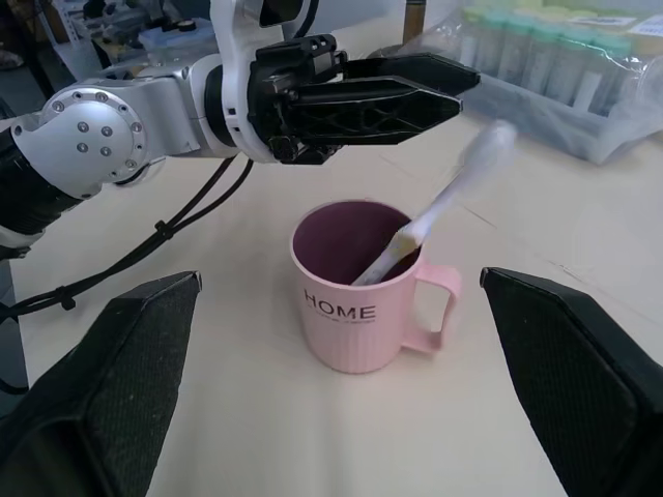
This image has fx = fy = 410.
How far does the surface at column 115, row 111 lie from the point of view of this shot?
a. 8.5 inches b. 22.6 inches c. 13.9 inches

a.

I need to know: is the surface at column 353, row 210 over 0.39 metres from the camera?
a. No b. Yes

a.

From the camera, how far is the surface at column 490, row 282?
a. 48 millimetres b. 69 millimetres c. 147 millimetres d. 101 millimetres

d.

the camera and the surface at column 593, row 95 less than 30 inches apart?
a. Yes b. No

a.

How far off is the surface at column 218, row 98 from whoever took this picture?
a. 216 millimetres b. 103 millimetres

a.

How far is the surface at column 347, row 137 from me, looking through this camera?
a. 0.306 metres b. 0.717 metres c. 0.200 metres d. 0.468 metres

c.

